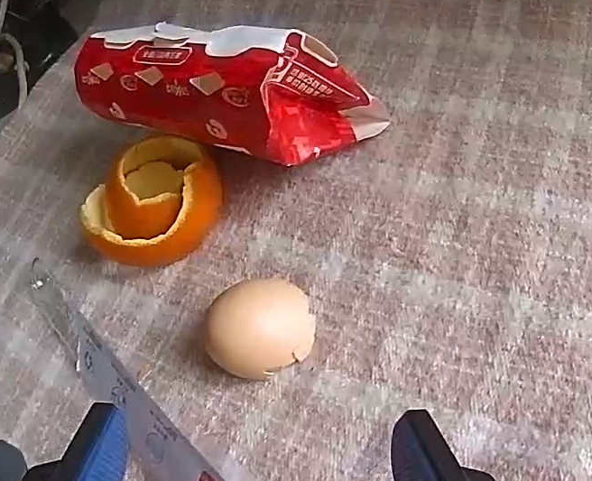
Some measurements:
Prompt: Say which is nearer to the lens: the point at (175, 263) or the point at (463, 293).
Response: Checking the point at (175, 263) against the point at (463, 293), the one with less depth is the point at (463, 293).

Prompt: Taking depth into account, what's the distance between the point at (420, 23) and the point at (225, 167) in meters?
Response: A straight line from the point at (420, 23) to the point at (225, 167) would be 0.139 metres long.

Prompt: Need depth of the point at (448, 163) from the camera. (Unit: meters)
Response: Relative to the camera, the point at (448, 163) sits at a depth of 0.242 metres.

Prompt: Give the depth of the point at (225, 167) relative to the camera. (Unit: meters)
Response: Relative to the camera, the point at (225, 167) sits at a depth of 0.291 metres.

